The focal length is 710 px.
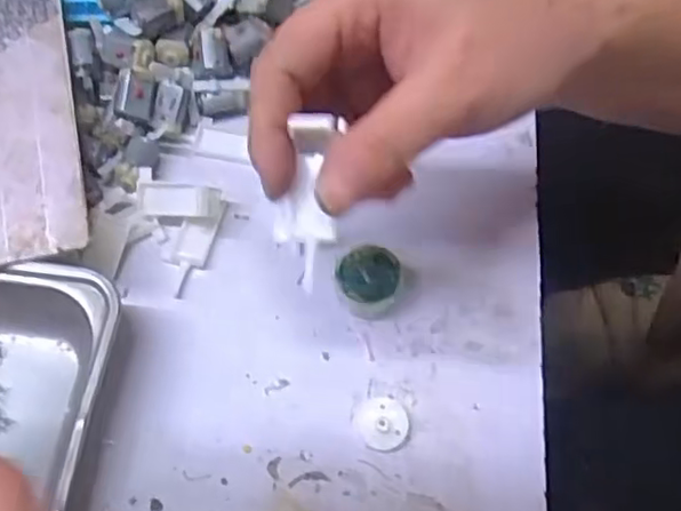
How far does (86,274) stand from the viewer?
1.012ft

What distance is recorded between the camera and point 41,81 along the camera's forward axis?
355 mm

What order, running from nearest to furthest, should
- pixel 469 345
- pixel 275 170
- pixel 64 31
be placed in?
pixel 275 170
pixel 469 345
pixel 64 31

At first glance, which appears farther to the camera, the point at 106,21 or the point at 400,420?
the point at 106,21

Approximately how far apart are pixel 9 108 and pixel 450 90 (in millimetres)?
233

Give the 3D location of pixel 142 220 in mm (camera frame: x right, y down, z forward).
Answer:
(-103, -18, 363)

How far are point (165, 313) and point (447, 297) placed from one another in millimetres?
140

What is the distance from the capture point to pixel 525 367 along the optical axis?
340 mm

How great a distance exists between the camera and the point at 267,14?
405 millimetres

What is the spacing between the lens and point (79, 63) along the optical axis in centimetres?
37.9

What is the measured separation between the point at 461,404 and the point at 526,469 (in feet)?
0.128

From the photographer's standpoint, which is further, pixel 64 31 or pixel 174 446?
pixel 64 31

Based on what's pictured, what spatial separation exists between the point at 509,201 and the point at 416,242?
0.052 metres

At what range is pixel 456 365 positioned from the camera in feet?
1.116

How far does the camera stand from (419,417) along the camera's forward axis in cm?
32.8

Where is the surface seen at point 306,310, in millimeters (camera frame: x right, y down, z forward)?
(-17, 27, 351)

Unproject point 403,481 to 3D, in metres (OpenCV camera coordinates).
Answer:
(0.028, 0.099, 0.313)

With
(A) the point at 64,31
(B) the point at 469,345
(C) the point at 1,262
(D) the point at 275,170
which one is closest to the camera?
(D) the point at 275,170

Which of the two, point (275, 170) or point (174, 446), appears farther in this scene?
point (174, 446)

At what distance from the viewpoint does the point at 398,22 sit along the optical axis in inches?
9.19

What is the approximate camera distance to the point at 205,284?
354mm

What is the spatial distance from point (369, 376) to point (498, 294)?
0.077m

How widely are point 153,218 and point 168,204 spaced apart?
0.013 m
